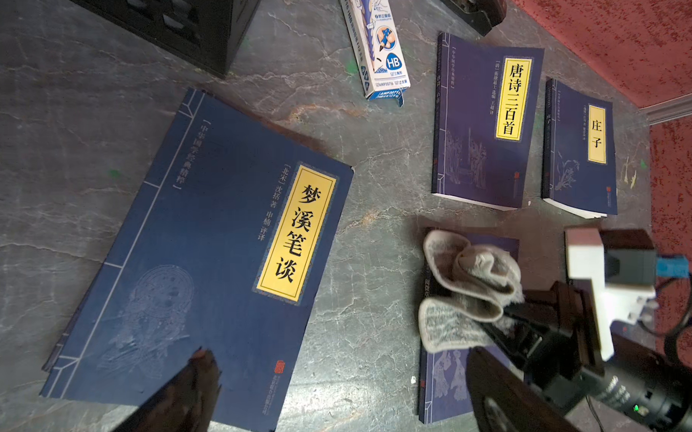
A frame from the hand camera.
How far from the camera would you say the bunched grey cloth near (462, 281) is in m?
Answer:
0.249 meters
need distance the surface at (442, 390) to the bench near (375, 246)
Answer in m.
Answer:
0.160 meters
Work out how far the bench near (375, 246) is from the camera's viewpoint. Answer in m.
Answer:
0.254 meters
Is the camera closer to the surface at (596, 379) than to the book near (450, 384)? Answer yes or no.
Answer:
yes
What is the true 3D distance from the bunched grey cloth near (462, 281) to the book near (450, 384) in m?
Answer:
0.112 meters
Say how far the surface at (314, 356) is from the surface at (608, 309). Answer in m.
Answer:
0.240 meters
